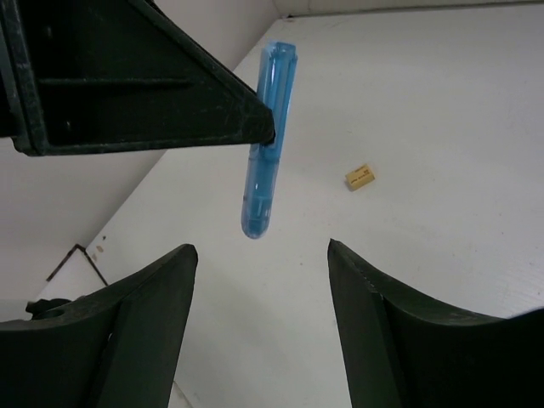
Teleop check — nudging the hand 50 cm forward, would it still be short of the yellow block near 361,176? Reply YES or NO.
Answer: NO
What left-right shift would put the TCP in line with the yellow block near 361,176?
Answer: 12.1 cm to the right
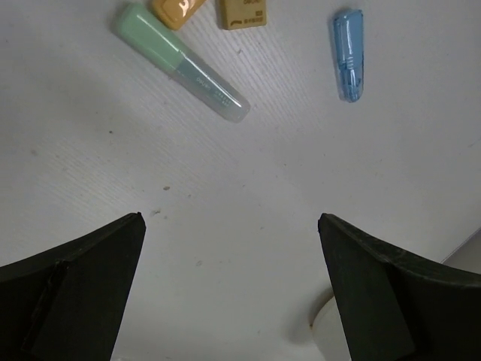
Teleop check — nudging the hand 31 cm forward, would it still be short of the yellow-orange marker near 173,13? Reply YES or NO.
Answer: NO
What left-right shift would put the TCP in line with the mint-green marker near 137,26?
Answer: 6.2 cm to the left
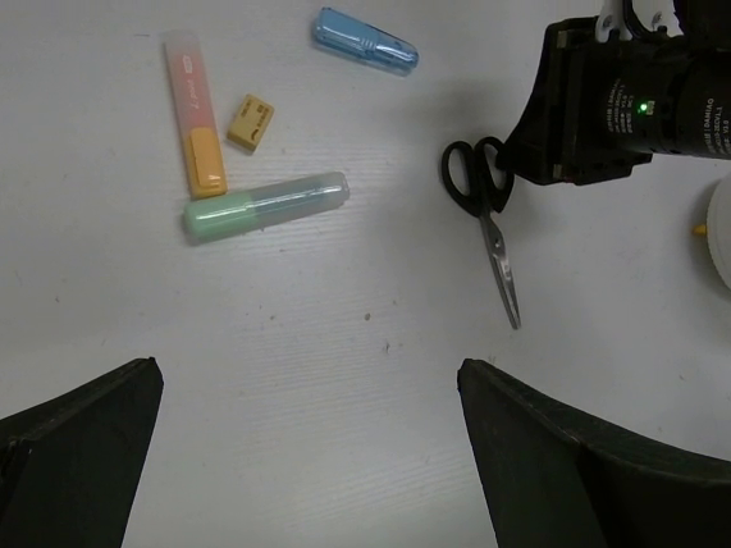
Teleop check — nudging the hand 14 cm forward, would it still be short of the yellow-orange marker near 187,67? Reply YES or NO.
Answer: YES
What left-right shift would put the TCP in line with the mint-green marker near 215,218?
Answer: 6.7 cm to the left
